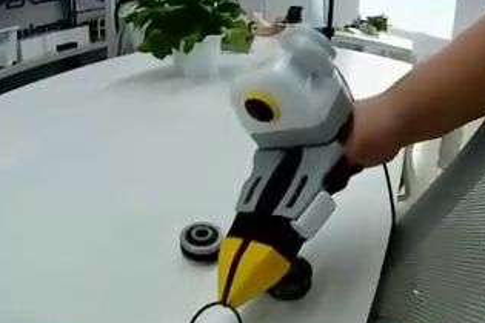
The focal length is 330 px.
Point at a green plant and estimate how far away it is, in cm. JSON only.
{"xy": [176, 14], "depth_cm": 76.5}
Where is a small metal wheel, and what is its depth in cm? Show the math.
Position in the image: (200, 237)
Opposite edges: (200, 223), (200, 262)
Size in the image = 262 − 223 = 39 px
True size ≈ 3.8 cm
Depth = focal length × true size ÷ size in the image = 330 × 3.8 ÷ 39 = 32.2 cm
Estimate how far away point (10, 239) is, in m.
0.300
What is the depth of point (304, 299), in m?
0.268
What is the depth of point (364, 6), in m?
4.440
